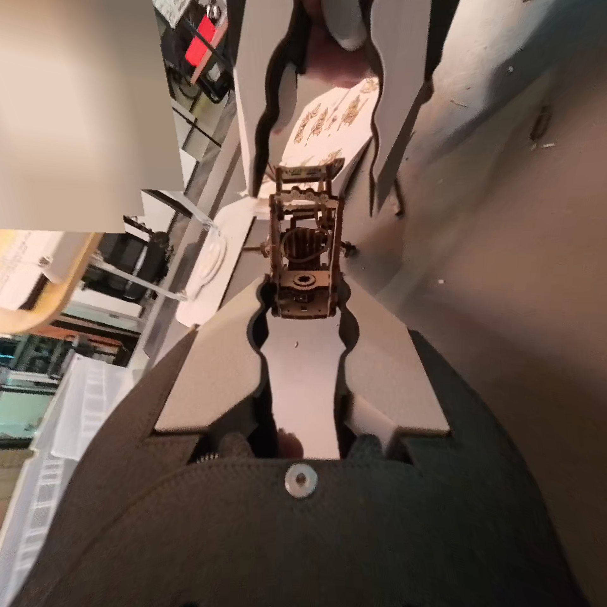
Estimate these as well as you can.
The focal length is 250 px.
[request] Estimate how far from the lens the grey table at (492, 295) is.
(A) 274 mm (B) 129 mm (C) 61 mm (D) 580 mm
[reply] B
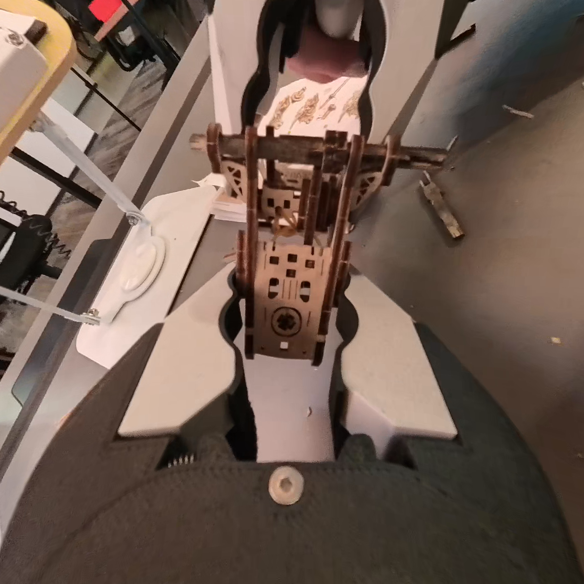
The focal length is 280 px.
[request] Estimate how far from the lens the spot at pixel (344, 174) is.
(A) 100 mm (B) 205 mm
[reply] A
